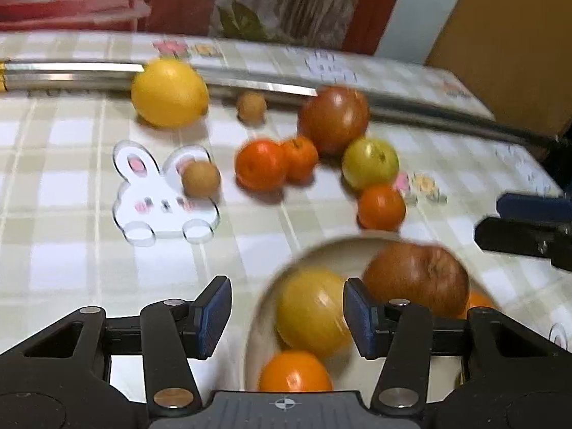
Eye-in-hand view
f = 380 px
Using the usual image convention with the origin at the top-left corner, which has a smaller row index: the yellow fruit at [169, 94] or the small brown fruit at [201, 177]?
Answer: The yellow fruit.
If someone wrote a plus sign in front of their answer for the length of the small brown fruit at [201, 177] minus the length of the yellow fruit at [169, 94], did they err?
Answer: Yes.
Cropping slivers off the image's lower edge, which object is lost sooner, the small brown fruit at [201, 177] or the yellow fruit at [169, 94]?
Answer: The small brown fruit.
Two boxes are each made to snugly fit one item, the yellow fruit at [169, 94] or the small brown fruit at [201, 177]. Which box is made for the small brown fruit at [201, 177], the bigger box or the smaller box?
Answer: The smaller box.
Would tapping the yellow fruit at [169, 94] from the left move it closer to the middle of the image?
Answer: Yes.
